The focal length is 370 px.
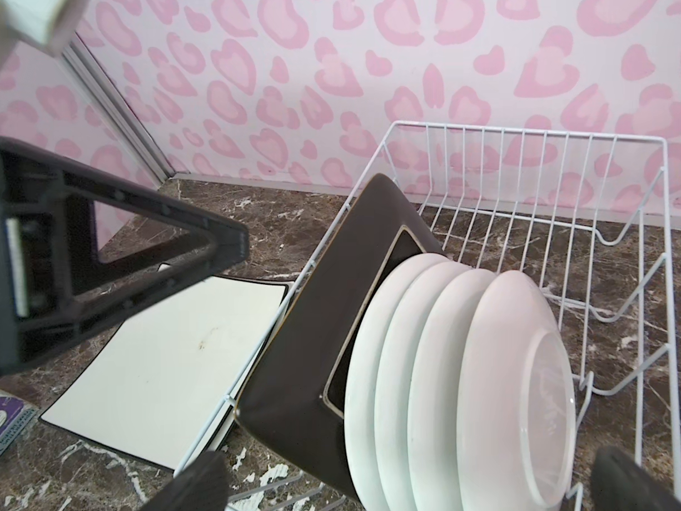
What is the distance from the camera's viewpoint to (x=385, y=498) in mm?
232

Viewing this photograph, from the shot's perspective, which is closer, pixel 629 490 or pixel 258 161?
pixel 629 490

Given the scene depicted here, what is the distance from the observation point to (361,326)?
24.5cm

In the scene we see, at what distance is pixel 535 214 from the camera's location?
1.601 feet

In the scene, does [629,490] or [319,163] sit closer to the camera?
[629,490]

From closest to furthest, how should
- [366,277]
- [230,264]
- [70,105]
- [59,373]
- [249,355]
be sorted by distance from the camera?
[230,264] < [366,277] < [249,355] < [59,373] < [70,105]

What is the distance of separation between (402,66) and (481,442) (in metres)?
0.427

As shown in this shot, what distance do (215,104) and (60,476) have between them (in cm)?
51.5

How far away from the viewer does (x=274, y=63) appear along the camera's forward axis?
56.0cm

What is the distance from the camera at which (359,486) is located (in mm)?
233

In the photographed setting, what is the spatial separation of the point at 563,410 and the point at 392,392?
5.87 inches

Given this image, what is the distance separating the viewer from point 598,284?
0.397 m

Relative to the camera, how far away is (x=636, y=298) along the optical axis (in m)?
0.372

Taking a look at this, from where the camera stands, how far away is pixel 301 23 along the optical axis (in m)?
0.498

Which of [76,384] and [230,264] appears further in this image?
[76,384]

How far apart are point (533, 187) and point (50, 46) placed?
51.3 centimetres

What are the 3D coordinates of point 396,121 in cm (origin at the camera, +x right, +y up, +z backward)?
(8.2, 17.5, -51.4)

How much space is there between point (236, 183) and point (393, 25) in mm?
415

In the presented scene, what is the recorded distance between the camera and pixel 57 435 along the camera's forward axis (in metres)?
0.510

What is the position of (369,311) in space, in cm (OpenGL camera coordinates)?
(2.1, -3.5, -24.9)

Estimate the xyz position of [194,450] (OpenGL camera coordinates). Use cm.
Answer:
(-14.5, -18.8, -41.8)

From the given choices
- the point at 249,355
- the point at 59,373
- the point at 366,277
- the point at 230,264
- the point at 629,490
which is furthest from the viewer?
the point at 59,373

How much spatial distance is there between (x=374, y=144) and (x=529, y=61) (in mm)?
248
